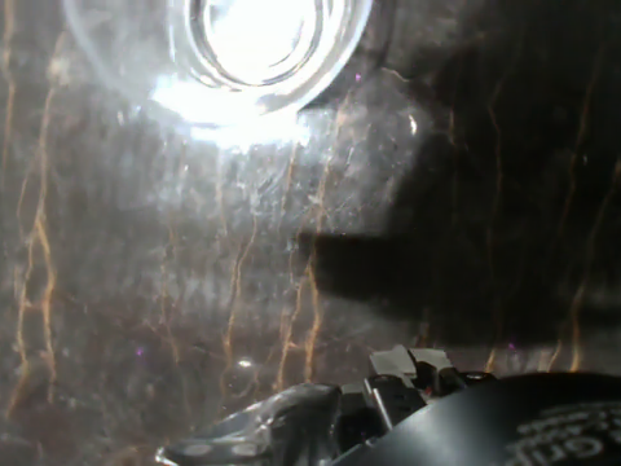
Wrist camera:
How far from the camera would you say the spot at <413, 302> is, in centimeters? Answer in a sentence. The spot at <413, 302> is at a depth of 32.4 cm.
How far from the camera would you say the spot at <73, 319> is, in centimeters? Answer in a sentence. The spot at <73, 319> is at a depth of 32.6 cm.
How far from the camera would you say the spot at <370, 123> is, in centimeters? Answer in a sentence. The spot at <370, 123> is at a depth of 30.3 cm.
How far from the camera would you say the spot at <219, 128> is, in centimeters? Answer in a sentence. The spot at <219, 128> is at a depth of 30.4 cm.
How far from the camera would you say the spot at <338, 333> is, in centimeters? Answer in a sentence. The spot at <338, 333> is at a depth of 32.9 cm.
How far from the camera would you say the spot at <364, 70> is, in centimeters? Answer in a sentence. The spot at <364, 70> is at a depth of 29.7 cm.
